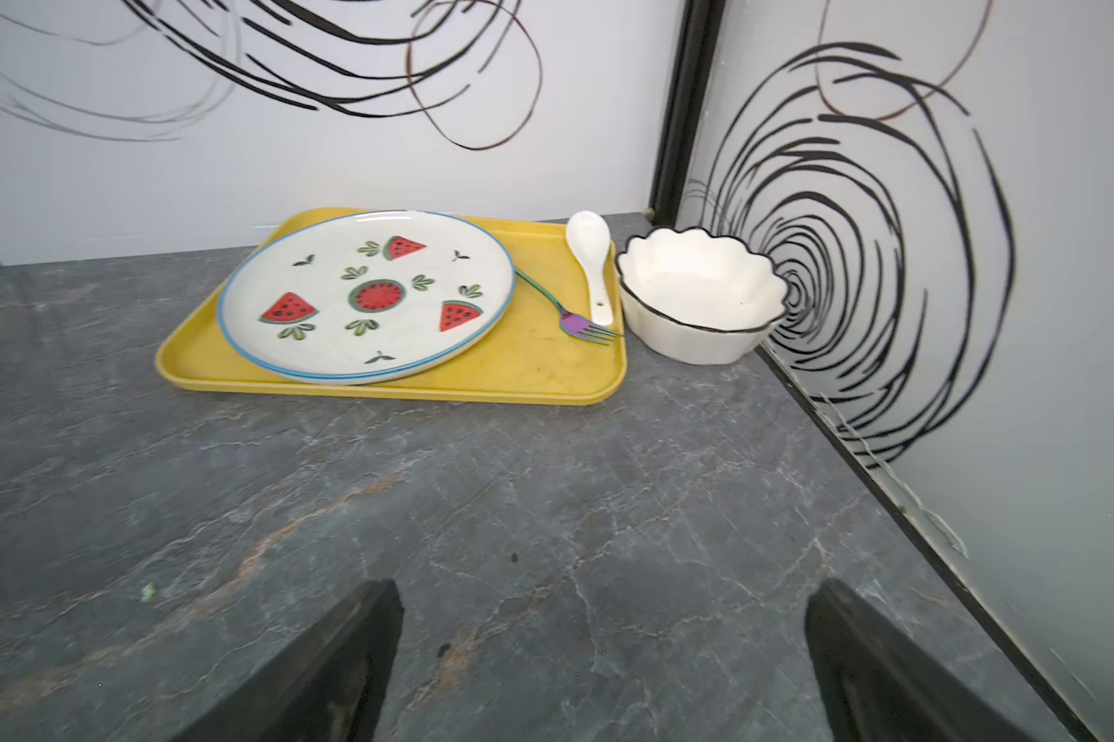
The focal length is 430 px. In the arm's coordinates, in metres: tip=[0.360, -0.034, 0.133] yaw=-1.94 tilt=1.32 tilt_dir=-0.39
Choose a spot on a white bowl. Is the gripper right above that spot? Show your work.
White bowl: pixel (698, 332)
Spot straight below the gripper: (586, 732)
Error right in the picture ≈ 0.070 m
Error up in the picture ≈ 0.198 m
Picture right, in the arm's axes = (cos(yaw), sin(yaw)) = (cos(-1.94), sin(-1.94)) = (-0.361, -0.933)
Picture up, in the arm's axes = (-sin(yaw), cos(yaw)) = (0.933, -0.361)
Move = error right × picture right + error up × picture up = 0.070 × (-0.361, -0.933) + 0.198 × (0.933, -0.361) = (0.159, -0.137) m
Goal = tip + move = (0.360, -0.034) + (0.159, -0.137) = (0.519, -0.171) m
Distance to move = √(0.159² + (-0.137)²) = 0.210 m
Lined up (within 0.02 m)? 0.210 ≥ 0.02, so no
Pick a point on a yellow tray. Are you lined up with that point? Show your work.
Yellow tray: pixel (533, 366)
Spot straight below the gripper: (586, 732)
Error right in the picture ≈ -0.044 m
Error up in the picture ≈ 0.191 m
Picture right, in the arm's axes = (cos(yaw), sin(yaw)) = (cos(-1.94), sin(-1.94)) = (-0.361, -0.933)
Picture up, in the arm's axes = (-sin(yaw), cos(yaw)) = (0.933, -0.361)
Move = error right × picture right + error up × picture up = -0.044 × (-0.361, -0.933) + 0.191 × (0.933, -0.361) = (0.194, -0.028) m
Goal = tip + move = (0.360, -0.034) + (0.194, -0.028) = (0.554, -0.062) m
Distance to move = √(0.194² + (-0.028)²) = 0.196 m
Lined up (within 0.02 m)? 0.196 ≥ 0.02, so no
